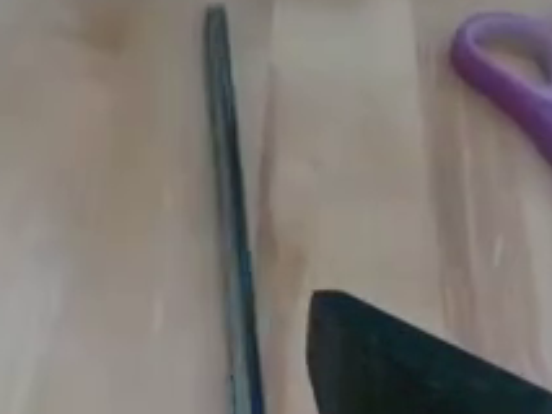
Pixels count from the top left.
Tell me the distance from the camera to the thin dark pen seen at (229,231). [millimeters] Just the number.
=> 224
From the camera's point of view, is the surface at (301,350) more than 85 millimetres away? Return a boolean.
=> true
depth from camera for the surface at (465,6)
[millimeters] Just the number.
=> 314
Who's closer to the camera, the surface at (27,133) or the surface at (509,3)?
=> surface at (27,133)
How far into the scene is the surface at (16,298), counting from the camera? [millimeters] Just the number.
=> 198
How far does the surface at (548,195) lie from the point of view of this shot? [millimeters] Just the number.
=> 257
